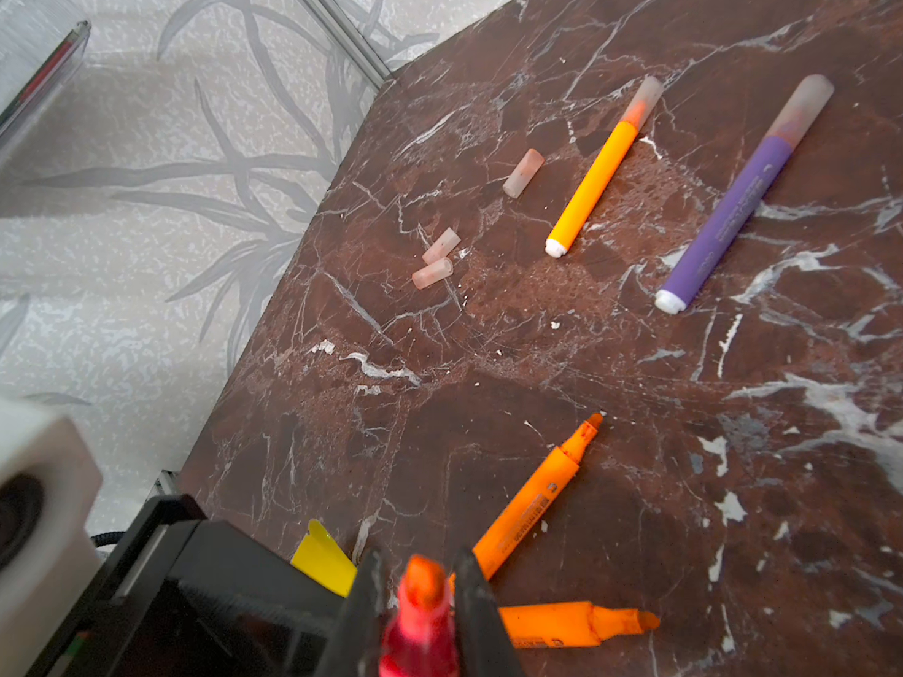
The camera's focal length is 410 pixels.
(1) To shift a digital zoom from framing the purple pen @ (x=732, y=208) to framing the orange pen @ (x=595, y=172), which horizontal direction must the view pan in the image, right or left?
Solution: left
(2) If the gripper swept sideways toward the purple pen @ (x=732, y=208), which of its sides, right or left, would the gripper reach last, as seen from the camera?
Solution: right
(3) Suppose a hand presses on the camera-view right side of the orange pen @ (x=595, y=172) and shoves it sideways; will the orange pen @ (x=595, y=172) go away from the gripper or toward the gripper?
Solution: toward the gripper
